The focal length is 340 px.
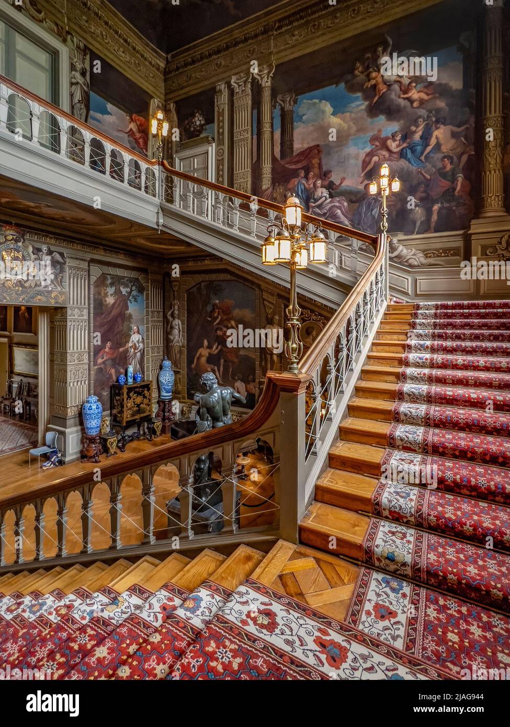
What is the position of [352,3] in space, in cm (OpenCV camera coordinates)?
(218, -801, 749)

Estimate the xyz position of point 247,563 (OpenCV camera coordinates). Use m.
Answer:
(-0.05, 1.27, 2.14)

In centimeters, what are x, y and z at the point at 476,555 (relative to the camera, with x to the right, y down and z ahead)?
(127, 110, 193)

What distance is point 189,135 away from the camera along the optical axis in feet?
32.4

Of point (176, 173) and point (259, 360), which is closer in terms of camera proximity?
point (176, 173)

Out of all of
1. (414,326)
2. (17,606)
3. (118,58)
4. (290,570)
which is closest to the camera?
(290,570)

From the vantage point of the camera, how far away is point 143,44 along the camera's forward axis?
9305 mm

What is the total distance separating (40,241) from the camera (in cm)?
670

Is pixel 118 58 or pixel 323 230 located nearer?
pixel 323 230

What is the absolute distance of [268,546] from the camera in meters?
2.26

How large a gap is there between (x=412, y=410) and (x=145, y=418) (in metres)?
7.26

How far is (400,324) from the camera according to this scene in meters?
4.71

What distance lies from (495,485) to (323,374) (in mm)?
5275

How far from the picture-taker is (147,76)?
376 inches

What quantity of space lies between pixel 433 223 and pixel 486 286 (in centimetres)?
170

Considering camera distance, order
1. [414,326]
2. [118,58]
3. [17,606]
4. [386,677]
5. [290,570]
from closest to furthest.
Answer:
[386,677] < [290,570] < [17,606] < [414,326] < [118,58]

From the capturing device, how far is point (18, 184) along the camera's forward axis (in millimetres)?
4668

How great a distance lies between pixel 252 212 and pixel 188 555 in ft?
19.2

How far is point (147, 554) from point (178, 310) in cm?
801

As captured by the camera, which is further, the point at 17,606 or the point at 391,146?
the point at 391,146

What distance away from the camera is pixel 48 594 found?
2.54 meters

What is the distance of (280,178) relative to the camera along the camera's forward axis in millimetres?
8516

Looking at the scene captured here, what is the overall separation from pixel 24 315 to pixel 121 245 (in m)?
3.67
